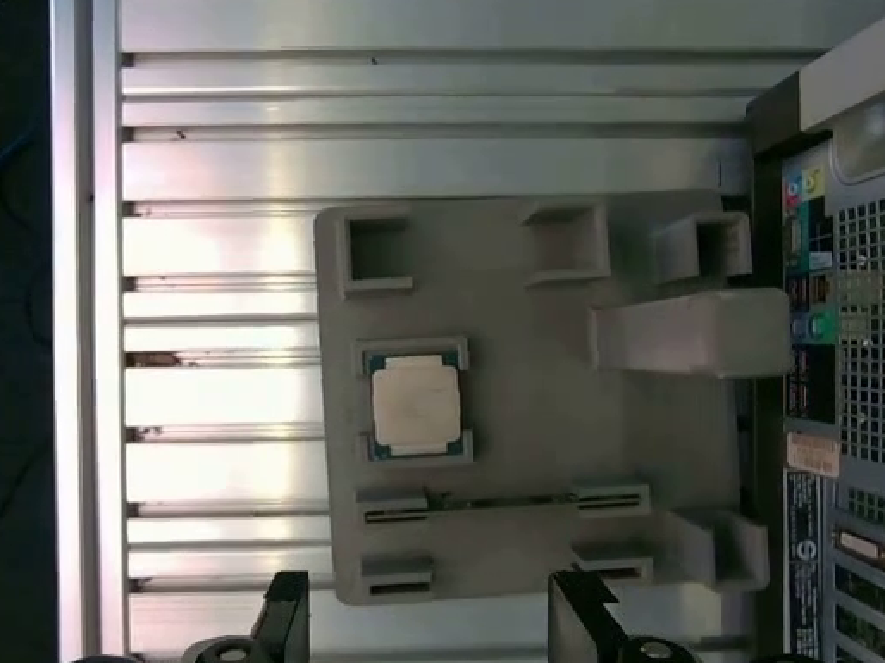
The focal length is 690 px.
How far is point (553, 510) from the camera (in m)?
0.355
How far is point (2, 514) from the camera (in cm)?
116.3
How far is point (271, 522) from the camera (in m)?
0.360
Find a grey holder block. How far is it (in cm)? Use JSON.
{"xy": [729, 333], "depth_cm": 21.9}
